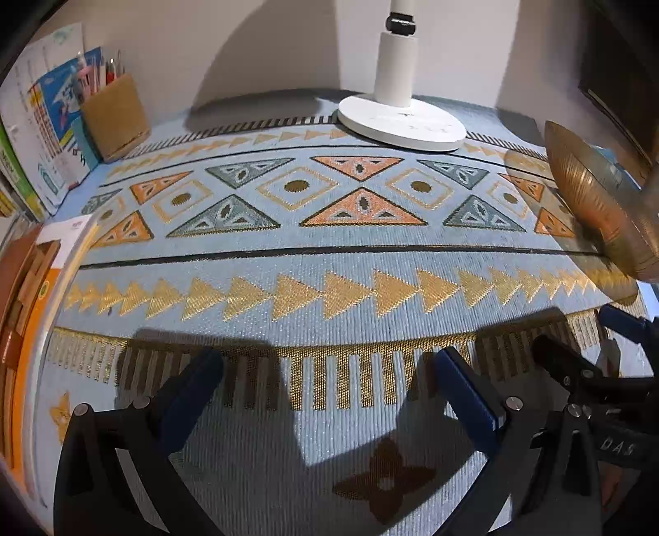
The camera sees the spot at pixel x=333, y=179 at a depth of 189 mm.
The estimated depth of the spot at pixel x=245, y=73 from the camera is 272 mm.
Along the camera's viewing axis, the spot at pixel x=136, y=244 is 155 mm out.
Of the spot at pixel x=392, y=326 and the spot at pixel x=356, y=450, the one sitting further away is the spot at pixel x=392, y=326.
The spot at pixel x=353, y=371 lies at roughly 110 mm from the camera.
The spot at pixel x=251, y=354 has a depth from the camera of 114 mm.
